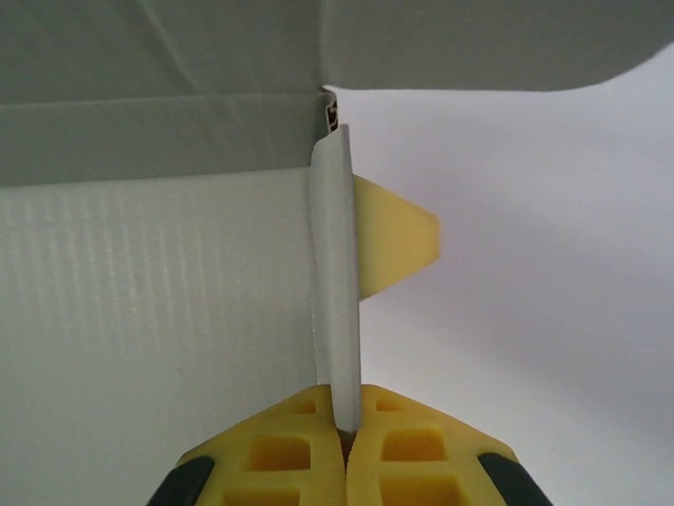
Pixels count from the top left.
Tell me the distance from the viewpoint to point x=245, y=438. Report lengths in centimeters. 6.9 cm
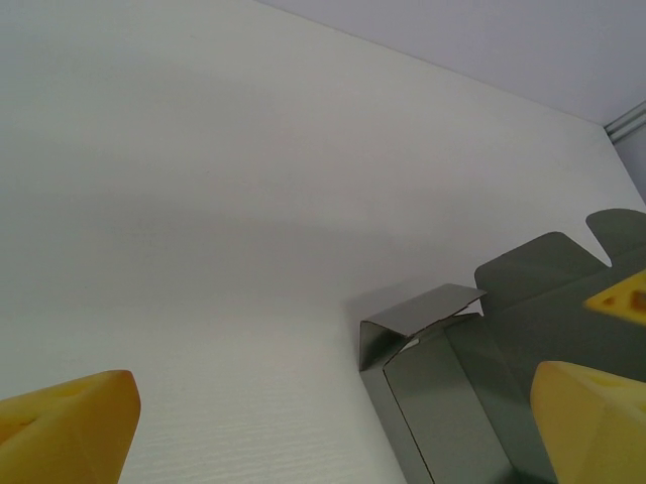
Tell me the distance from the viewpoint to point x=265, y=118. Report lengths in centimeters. 38.0 cm
